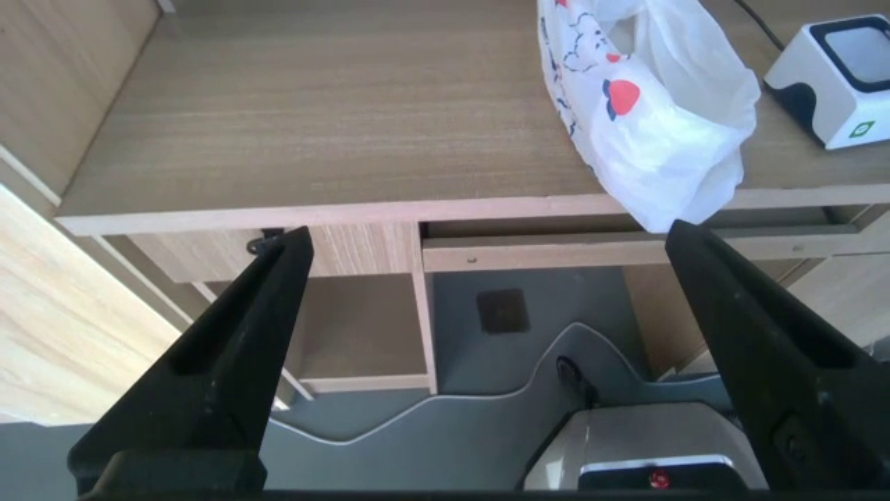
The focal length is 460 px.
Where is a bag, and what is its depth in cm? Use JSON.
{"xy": [654, 102], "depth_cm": 31.6}
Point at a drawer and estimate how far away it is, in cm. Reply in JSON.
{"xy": [359, 249], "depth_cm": 49.3}
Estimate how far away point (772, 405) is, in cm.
8.7
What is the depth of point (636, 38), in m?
0.53
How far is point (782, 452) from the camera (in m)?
0.09
